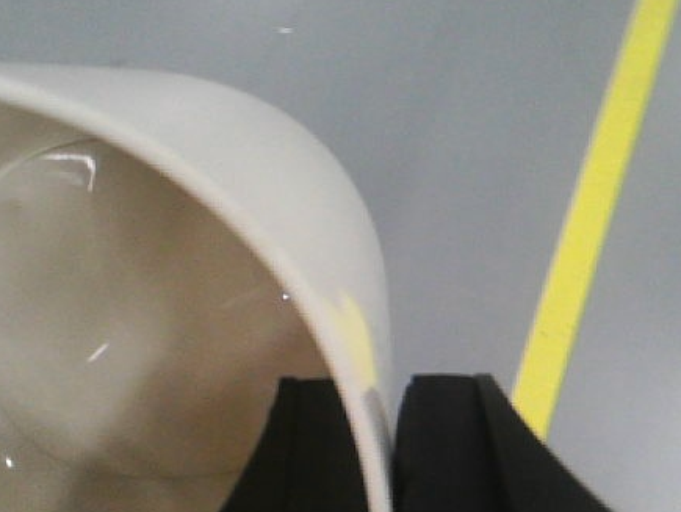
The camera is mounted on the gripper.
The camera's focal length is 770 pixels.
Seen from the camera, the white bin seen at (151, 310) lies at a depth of 17.6 centimetres.
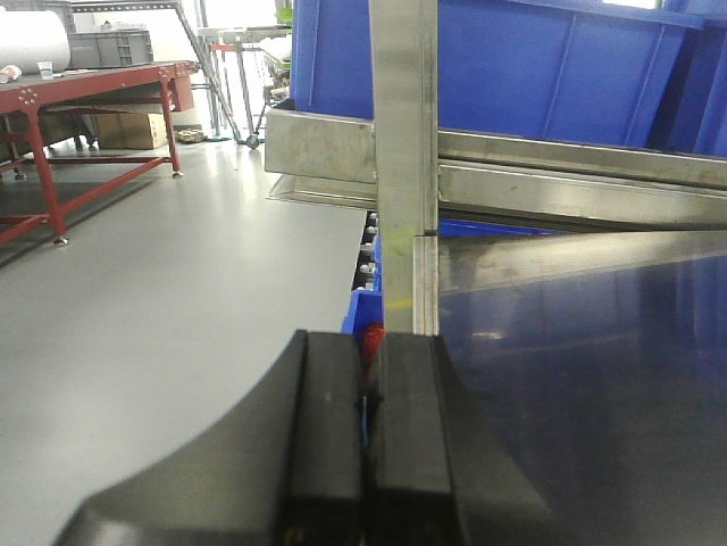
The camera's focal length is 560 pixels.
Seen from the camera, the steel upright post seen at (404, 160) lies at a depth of 56.7 centimetres.
